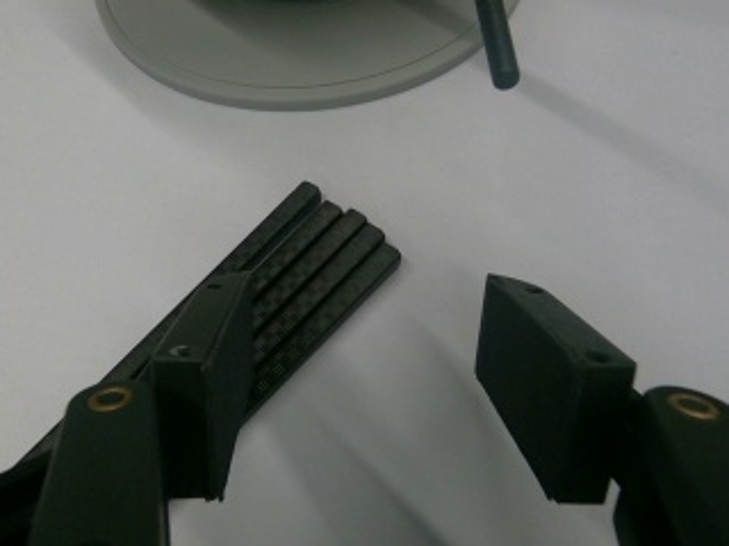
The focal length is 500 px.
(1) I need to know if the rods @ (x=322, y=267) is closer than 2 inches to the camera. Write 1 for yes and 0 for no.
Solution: 0
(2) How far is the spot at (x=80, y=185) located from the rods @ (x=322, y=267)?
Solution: 3.1 inches.
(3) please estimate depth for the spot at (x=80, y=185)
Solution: 5.5 inches.
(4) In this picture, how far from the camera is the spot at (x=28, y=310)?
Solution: 4.8 inches.
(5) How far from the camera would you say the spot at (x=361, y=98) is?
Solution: 6.0 inches.
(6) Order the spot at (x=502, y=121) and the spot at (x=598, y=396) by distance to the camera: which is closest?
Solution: The spot at (x=598, y=396).
